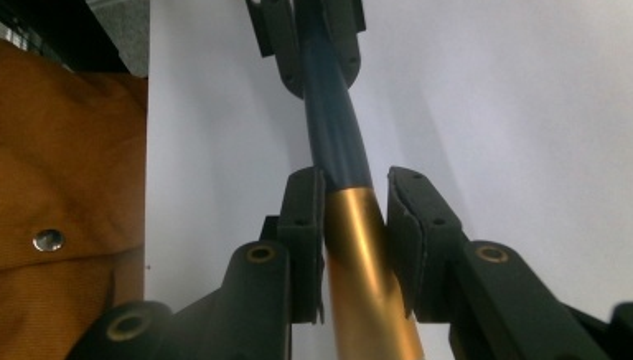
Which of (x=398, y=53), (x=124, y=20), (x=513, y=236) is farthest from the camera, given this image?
(x=124, y=20)

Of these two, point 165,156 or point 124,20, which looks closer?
point 165,156

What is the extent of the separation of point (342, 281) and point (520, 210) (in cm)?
11.1

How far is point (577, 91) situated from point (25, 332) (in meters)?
0.309

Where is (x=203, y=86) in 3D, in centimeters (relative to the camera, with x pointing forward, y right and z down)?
(20.7, -6.5, -5.4)

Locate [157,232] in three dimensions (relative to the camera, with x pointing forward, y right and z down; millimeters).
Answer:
(183, -81, 26)

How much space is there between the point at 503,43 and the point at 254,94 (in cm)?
13.7

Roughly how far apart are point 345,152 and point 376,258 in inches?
1.21

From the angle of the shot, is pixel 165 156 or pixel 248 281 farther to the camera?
pixel 165 156

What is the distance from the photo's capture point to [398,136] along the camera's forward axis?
0.588ft

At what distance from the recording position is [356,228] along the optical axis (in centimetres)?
9.2

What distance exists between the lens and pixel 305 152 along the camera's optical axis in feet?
0.604

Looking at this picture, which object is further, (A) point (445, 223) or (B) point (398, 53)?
(B) point (398, 53)

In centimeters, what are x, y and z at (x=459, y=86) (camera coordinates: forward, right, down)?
(18.3, 7.4, -4.8)

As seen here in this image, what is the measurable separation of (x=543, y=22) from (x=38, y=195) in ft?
1.021

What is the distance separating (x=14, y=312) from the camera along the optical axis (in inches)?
7.56

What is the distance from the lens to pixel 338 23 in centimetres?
12.3

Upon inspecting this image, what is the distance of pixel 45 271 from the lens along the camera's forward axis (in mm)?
204

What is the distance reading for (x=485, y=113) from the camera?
0.577 ft

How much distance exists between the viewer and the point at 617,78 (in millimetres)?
171

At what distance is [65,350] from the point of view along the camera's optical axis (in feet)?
0.638

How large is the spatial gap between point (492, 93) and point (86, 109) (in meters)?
0.284

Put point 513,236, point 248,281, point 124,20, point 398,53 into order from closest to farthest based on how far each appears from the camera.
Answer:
point 248,281 → point 513,236 → point 398,53 → point 124,20
